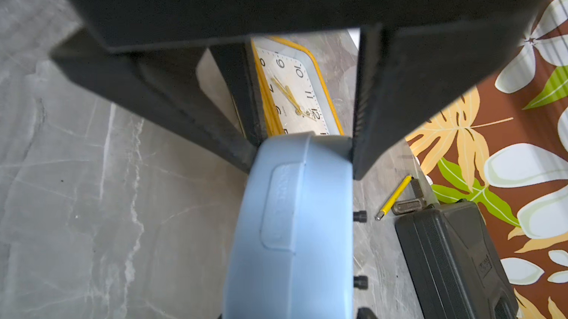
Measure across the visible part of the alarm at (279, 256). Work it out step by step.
True size ≈ 3.7 cm
Endpoints: (229, 256), (353, 257)
Apparent size = sqrt((353 - 229)^2 + (257 - 256)^2) = 124 px
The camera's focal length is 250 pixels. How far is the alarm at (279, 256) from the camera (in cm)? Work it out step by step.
Distance = focal length * true size / apparent size = 250 * 3.7 / 124 = 7.5 cm
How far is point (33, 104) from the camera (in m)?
0.140
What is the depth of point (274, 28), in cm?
3.7
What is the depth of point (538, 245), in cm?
50.1
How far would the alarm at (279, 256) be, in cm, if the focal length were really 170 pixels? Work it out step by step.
Distance = focal length * true size / apparent size = 170 * 3.7 / 124 = 5.1 cm
